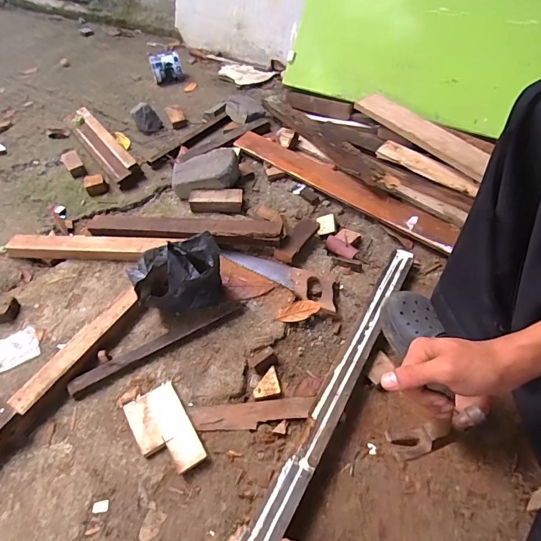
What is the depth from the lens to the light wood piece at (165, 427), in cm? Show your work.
Edges: (144, 395), (184, 473)
Real span parallel to the image plane ≈ 16.9 cm
Span in the image = √((184 - 144)² + (473 - 395)²) = 88 px
Focal length ≈ 390 px
Distance from the camera = focal length × real span / span in the image = 390 × 16.9 / 88 = 74.9 cm
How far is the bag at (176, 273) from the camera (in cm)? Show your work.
Edges: (127, 275), (220, 249)
Real span parallel to the image plane ≈ 22.0 cm
Span in the image = √((220 - 127)² + (275 - 249)²) = 97 px
Distance from the camera = focal length × real span / span in the image = 390 × 22.0 / 97 = 88.5 cm
